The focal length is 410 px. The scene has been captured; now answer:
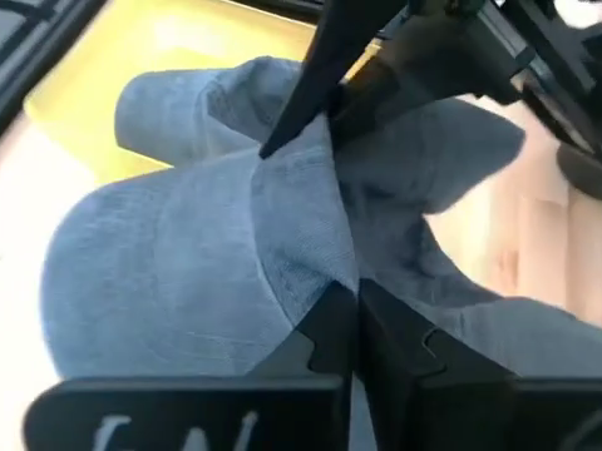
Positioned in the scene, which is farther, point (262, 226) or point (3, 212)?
point (3, 212)

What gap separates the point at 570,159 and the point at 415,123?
0.306m

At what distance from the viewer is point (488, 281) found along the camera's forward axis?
0.348m

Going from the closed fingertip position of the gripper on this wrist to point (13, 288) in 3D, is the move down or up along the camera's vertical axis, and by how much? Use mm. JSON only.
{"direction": "down", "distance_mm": 30}

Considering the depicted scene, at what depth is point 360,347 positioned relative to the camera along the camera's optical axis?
0.295ft

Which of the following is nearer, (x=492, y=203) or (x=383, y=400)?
(x=383, y=400)

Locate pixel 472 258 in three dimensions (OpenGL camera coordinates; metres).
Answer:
(0.154, -0.030, -0.358)

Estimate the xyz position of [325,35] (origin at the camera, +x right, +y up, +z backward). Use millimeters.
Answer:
(8, 58, -124)

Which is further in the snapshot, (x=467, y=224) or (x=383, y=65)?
(x=467, y=224)

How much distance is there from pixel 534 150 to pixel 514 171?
40mm

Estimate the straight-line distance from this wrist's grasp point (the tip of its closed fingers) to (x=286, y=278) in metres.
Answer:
0.022

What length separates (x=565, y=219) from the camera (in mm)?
383

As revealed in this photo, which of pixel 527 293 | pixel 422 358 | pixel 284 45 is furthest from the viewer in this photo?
pixel 284 45

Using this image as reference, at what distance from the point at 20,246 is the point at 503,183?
17.43 inches

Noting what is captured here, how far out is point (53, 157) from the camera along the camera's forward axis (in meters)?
0.385

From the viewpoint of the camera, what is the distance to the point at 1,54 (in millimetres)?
426

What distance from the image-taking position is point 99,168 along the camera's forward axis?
35.0 centimetres

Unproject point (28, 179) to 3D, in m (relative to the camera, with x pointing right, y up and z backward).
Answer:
(-0.245, 0.041, -0.373)

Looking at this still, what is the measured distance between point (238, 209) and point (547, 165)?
15.61 inches

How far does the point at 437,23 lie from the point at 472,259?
27.1 cm

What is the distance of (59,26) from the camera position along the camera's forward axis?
44.0cm

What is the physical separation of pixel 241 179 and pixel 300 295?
4.8cm

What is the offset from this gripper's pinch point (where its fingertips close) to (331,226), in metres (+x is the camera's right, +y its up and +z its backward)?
(-0.006, 0.020, -0.007)

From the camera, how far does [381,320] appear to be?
0.255 ft

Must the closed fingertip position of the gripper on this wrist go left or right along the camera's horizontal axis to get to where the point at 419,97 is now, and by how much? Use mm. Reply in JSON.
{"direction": "right", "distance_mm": 26}

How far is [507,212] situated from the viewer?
0.383 meters

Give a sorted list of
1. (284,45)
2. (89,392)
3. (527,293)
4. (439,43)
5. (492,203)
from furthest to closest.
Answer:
(284,45) → (492,203) → (527,293) → (439,43) → (89,392)
